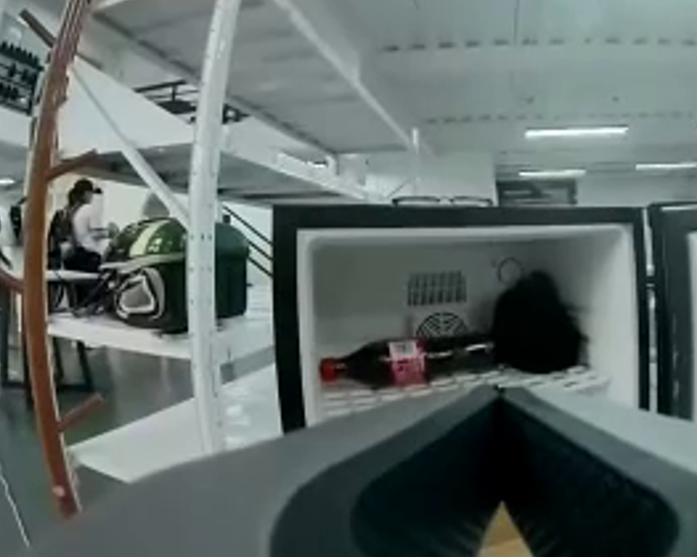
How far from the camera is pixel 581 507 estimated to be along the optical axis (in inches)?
2.74

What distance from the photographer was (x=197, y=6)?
0.980 metres

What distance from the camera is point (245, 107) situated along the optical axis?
6.118ft

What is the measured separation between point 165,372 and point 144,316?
301.5cm

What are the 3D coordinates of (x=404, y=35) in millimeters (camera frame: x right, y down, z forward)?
(347, -1936, 2843)

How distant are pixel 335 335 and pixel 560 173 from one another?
473.8cm

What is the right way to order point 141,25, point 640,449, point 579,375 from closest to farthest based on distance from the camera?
point 640,449
point 579,375
point 141,25

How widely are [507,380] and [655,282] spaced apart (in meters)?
0.231

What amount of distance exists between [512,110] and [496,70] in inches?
40.20

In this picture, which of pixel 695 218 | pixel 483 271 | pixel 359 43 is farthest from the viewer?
pixel 359 43

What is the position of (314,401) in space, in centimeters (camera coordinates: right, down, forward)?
(-3.3, 11.0, 37.5)

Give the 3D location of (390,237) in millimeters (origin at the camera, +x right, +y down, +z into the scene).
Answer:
(38, -37, 371)

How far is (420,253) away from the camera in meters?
0.580

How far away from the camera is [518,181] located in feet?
14.834

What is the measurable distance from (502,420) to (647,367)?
1.417ft

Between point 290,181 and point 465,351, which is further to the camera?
point 290,181

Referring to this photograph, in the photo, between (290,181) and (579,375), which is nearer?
(579,375)

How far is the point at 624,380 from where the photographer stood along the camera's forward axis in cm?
41.8

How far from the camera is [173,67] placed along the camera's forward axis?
1.397 metres

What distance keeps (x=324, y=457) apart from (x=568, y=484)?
0.163 ft

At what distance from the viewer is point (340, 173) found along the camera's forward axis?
2.743 meters

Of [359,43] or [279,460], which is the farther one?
[359,43]

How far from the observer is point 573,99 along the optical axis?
345.5 cm
